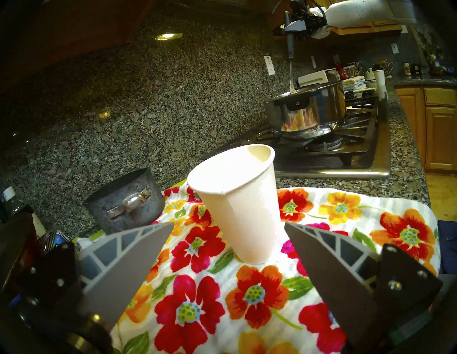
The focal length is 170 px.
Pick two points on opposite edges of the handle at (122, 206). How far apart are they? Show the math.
True size ≈ 8.7 cm
Endpoints: (107, 215), (150, 192)
Size in pixels = sqrt((150 - 107)^2 + (215 - 192)^2) = 49 px
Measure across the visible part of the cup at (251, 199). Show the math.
True size ≈ 10.7 cm
Endpoints: (221, 152), (276, 238)
Size in pixels = sqrt((276 - 221)^2 + (238 - 152)^2) = 102 px
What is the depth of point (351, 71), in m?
1.266
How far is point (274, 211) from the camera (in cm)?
15.8
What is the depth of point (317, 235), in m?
0.082
